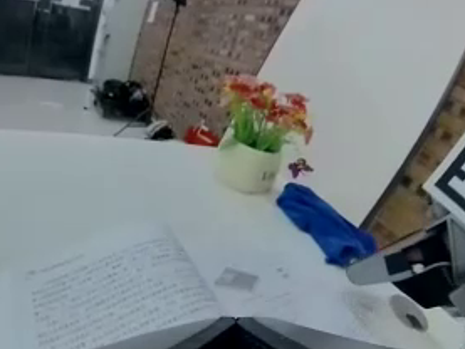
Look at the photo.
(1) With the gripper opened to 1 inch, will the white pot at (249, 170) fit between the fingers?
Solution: No.
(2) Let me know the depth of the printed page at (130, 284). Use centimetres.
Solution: 20.8 centimetres.
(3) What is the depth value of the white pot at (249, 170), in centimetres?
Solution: 42.4 centimetres.
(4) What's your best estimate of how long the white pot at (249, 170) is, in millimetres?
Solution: 110 millimetres.
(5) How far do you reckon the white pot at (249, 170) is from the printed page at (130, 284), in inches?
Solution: 10.8 inches.
